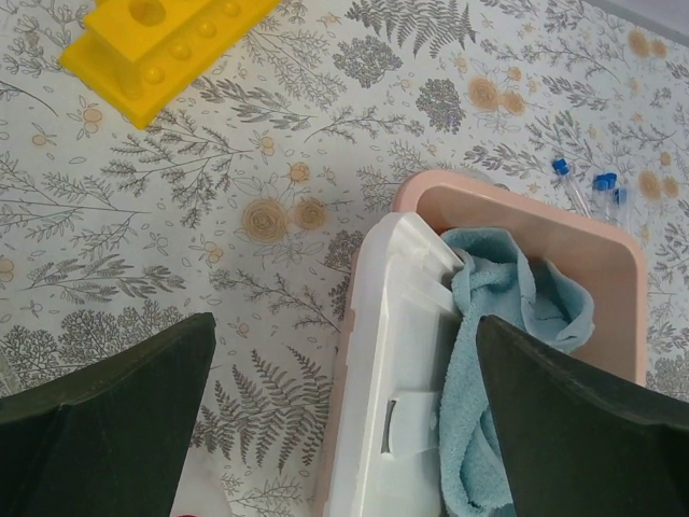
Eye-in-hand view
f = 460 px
- pixel [594, 109] distance from lens: 57.0 cm
- pixel [115, 211] to pixel [462, 45] straight line: 39.7 cm
- lens-to-pixel [462, 45] distance: 51.2 cm
- lens-to-pixel [112, 217] distance: 36.1 cm
